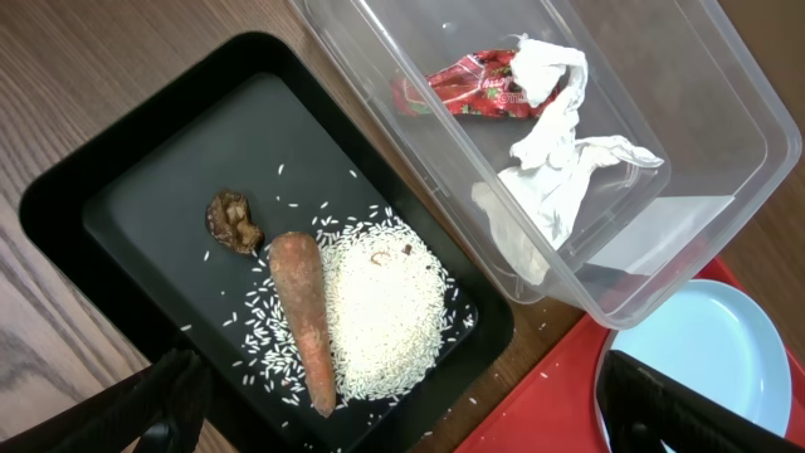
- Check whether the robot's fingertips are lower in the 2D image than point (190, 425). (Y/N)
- N
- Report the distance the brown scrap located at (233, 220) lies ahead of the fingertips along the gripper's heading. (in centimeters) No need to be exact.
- 17 cm
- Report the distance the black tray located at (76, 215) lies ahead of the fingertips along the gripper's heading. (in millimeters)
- 167 mm
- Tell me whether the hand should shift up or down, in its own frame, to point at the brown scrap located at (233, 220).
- down
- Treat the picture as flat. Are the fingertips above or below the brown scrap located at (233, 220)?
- below
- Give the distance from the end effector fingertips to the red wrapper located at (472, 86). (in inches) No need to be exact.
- 10 in
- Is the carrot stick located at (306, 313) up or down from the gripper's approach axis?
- down
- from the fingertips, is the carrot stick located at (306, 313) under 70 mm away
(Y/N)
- N
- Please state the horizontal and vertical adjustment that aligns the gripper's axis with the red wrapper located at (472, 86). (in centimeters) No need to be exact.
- right: 5 cm / up: 3 cm
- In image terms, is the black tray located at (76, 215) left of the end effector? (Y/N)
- Y
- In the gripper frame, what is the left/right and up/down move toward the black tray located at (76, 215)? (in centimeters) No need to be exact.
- left: 21 cm / down: 4 cm
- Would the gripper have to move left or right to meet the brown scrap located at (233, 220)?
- left
